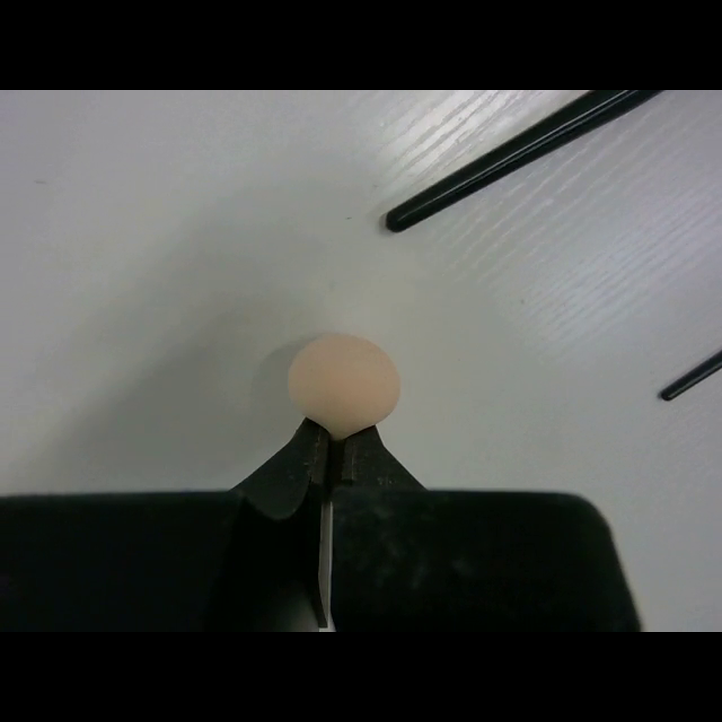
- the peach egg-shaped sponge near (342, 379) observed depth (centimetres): 12
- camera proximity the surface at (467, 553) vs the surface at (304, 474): surface at (467, 553)
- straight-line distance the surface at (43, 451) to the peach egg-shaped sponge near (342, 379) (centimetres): 15
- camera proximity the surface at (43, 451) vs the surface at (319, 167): surface at (319, 167)
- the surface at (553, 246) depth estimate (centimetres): 16
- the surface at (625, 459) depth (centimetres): 20
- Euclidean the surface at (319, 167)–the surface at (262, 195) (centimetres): 2
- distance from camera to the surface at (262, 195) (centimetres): 16
